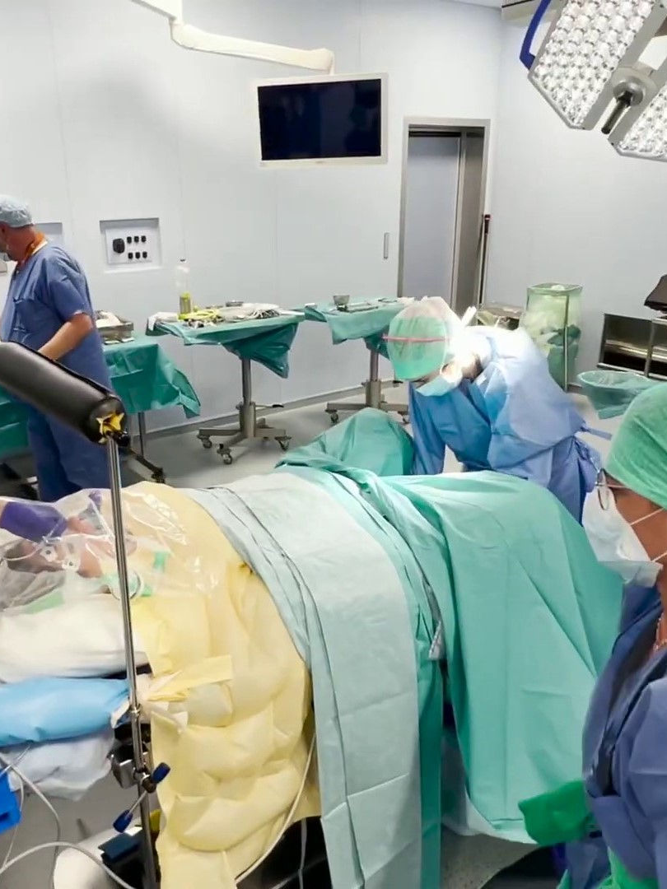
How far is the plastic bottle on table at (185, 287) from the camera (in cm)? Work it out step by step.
Edge pixels: (181, 258), (186, 314)
Physical span ~ 33.8 cm
Span in pixels = sqrt((186 - 181)**2 + (314 - 258)**2) = 56 px
Focal length ~ 720 px
Distance from the camera = focal length * physical span / span in pixels = 720 * 33.8 / 56 = 434.6 cm
